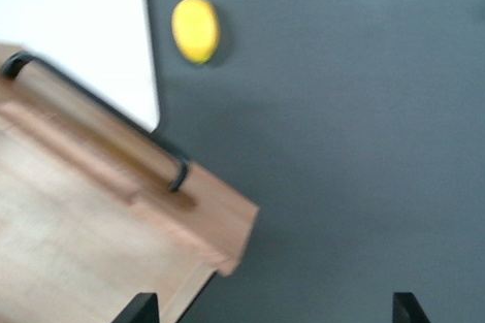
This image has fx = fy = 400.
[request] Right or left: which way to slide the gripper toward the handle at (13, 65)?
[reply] left
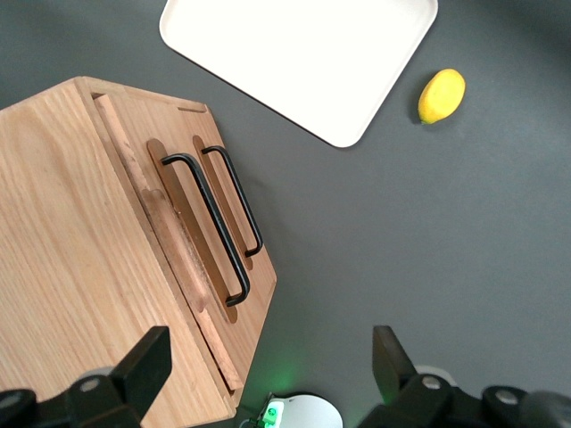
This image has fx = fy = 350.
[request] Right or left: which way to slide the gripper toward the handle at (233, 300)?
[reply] left
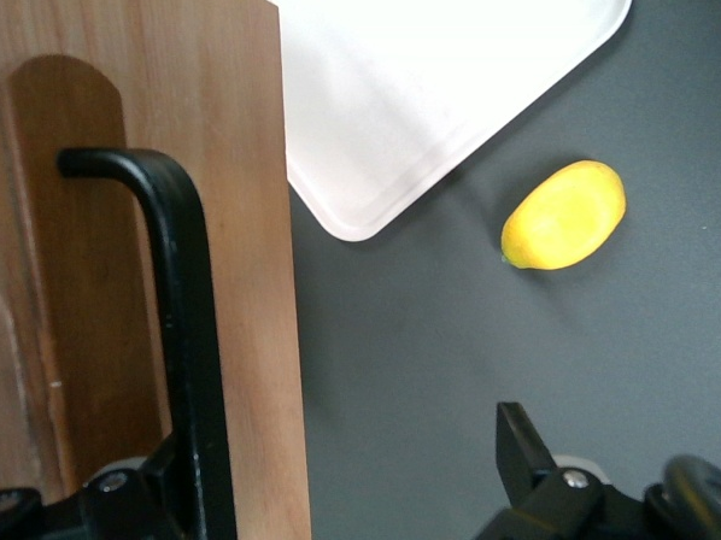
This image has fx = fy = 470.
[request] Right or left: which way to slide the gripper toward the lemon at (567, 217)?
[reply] right
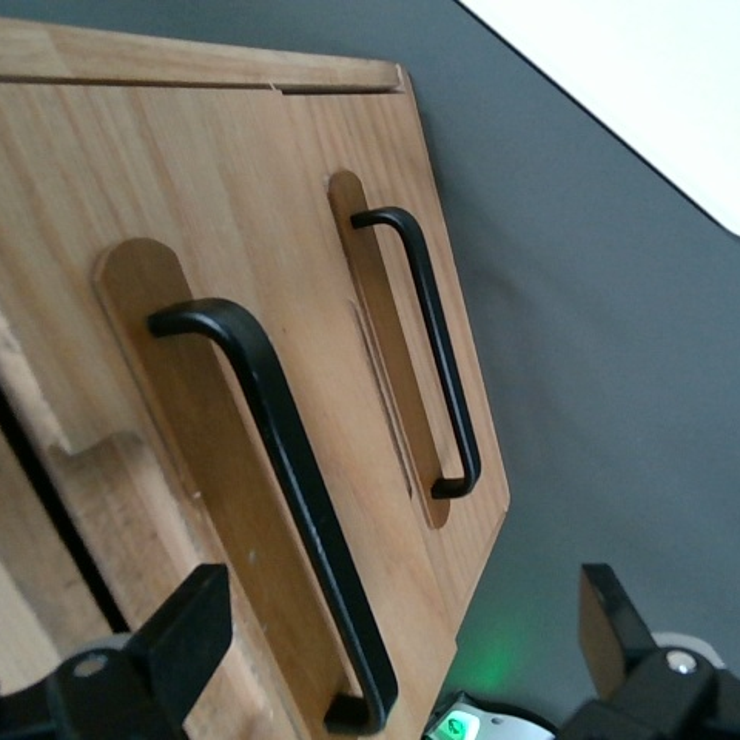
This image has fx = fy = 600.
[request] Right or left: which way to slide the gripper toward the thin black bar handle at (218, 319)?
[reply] left
